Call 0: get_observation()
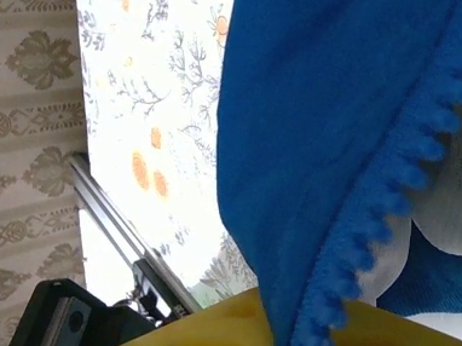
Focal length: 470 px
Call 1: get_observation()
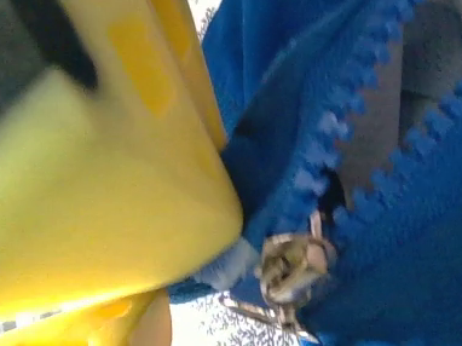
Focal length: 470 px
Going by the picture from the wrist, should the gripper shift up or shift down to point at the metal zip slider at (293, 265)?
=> up
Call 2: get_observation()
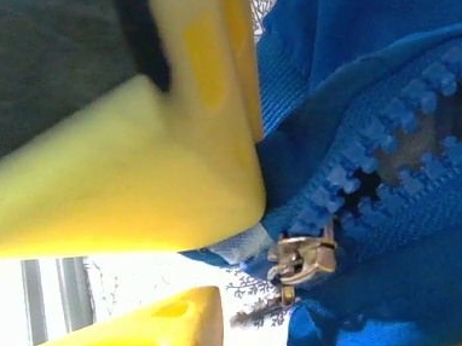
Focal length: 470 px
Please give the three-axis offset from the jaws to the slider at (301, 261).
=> 0.2 cm right, 2.6 cm up, 1.7 cm back
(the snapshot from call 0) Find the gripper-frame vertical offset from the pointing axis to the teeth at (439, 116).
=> 5.0 cm up
